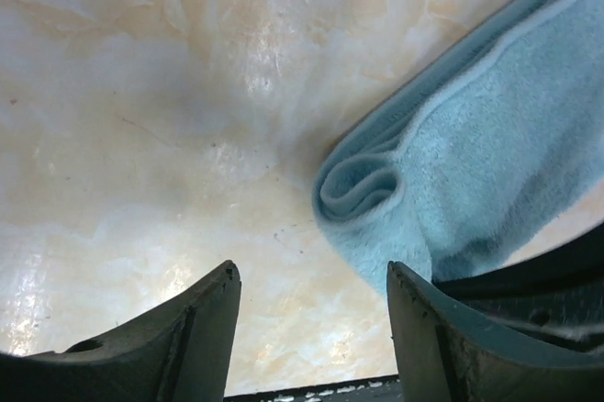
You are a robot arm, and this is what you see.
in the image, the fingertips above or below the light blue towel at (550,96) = below
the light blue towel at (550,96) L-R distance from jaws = 0.12 m to the right
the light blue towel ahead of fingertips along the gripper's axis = 0.09 m
